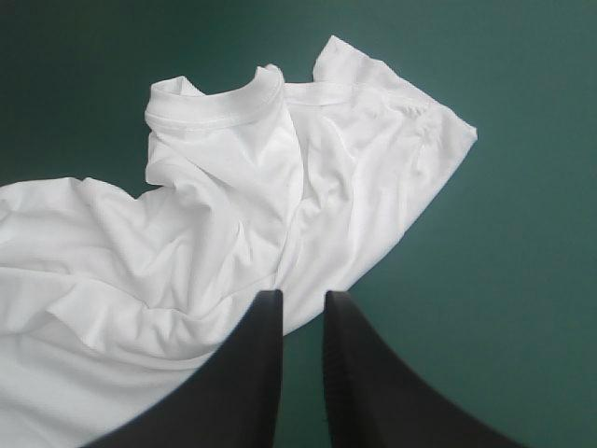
Q1. How far away does the collar at pixel [215, 104] sit from the point where this was shot (cm)?
A1. It's 36.8 cm away.

Q2. How much do the fingers need to go left or right to get in line with the collar at pixel [215, 104] (cm)?
A2. Best guess: 6.7 cm left.

